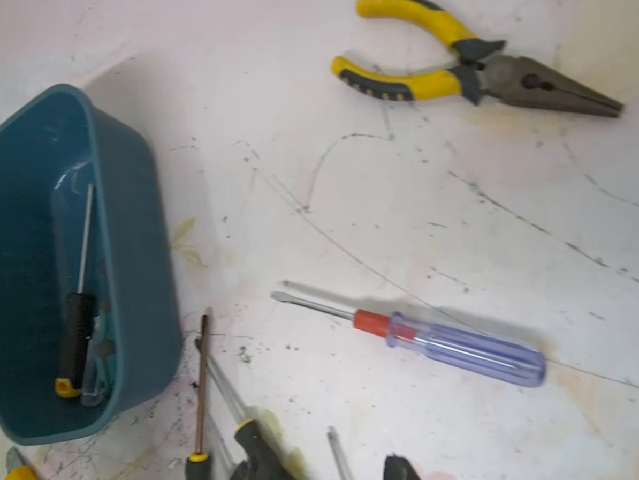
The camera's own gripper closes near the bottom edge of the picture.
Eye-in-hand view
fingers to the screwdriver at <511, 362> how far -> 13.4 cm from the fingertips.
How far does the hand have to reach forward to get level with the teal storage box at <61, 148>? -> Roughly 28.3 cm.
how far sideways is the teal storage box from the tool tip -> Close to 24.2 cm left.
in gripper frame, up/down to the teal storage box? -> 3.6 cm up in the wrist view.
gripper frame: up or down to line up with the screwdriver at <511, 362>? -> It's down.
